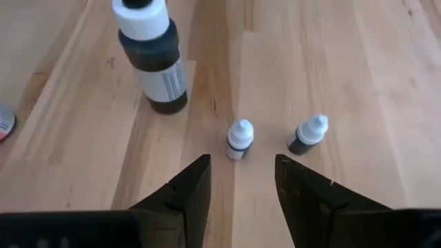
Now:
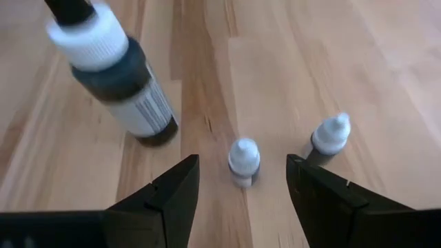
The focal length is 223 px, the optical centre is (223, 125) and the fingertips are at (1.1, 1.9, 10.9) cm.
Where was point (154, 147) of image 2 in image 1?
[164, 114]
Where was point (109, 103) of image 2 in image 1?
[143, 71]
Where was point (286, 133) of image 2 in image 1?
[278, 122]
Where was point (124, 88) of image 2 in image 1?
[157, 61]
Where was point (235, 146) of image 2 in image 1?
[235, 124]
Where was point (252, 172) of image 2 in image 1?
[244, 147]
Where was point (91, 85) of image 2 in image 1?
[133, 52]
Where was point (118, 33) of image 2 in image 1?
[164, 16]
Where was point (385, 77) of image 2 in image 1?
[369, 95]
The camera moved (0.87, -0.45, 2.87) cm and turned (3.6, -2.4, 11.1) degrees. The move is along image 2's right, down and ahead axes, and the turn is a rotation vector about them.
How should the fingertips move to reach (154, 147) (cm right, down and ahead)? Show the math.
In image 1: (164, 114)
Lens distortion: small
With the camera's turn undone = (164, 114) rotated by (-3.6, 2.4, -11.1) degrees = (174, 139)
Shift in x = 174 - 154 = 20 px
Pixels from centre = 174 - 223 = -49 px
Depth = (focal length * move right - pixels from centre * move ahead) / shift = (223 * 0.87 - (-49) * 2.87) / 20 = (194.01 - (-140.63)) / 20 = 334.64 / 20 = 16.7 cm
Right of the camera = (x - centre x) * depth / focal length = (154 - 223) * 16.7 / 223 = -5.2 cm
Down from the camera = (y - centre y) * depth / focal length = (147 - 125) * 16.7 / 223 = 1.6 cm
Offset = (right, down, depth) - fingertips = (-5.2, 1.6, 16.7) - (1.1, 1.9, 10.9) = (-6.3, -0.3, 5.8) cm
Between the fingers? no
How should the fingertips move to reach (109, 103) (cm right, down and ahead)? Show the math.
In image 1: (143, 71)
Lens distortion: small
With the camera's turn undone = (143, 71) rotated by (-3.6, 2.4, -11.1) degrees = (147, 101)
Shift in x = 147 - 109 = 38 px
Pixels from centre = 147 - 223 = -76 px
Depth = (focal length * move right - pixels from centre * move ahead) / shift = (223 * 0.87 - (-76) * 2.87) / 38 = (194.01 - (-218.12)) / 38 = 412.13 / 38 = 10.8 cm
Right of the camera = (x - centre x) * depth / focal length = (109 - 223) * 10.8 / 223 = -5.5 cm
Down from the camera = (y - centre y) * depth / focal length = (103 - 125) * 10.8 / 223 = -1.1 cm
Offset = (right, down, depth) - fingertips = (-5.5, -1.1, 10.8) - (1.1, 1.9, 10.9) = (-6.6, -3.0, -0.1) cm
Between the fingers? no
